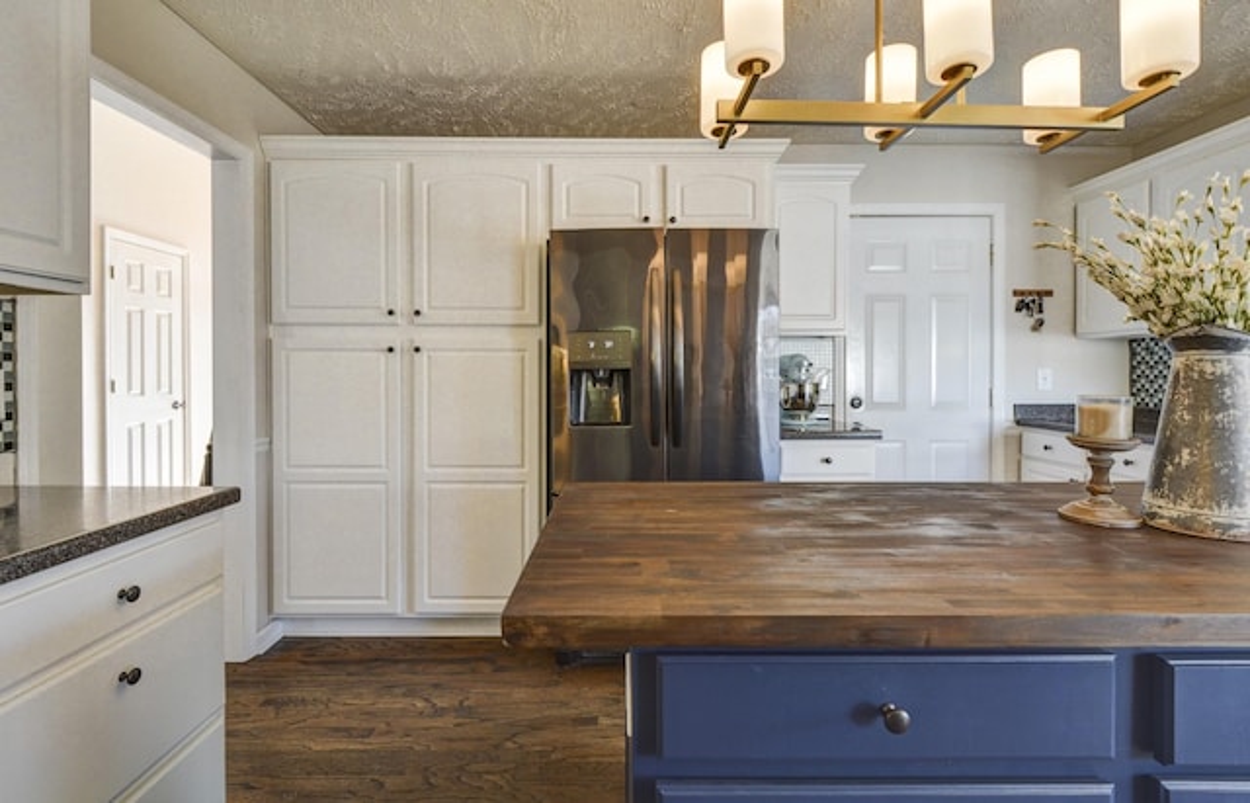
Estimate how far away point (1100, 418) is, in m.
1.116
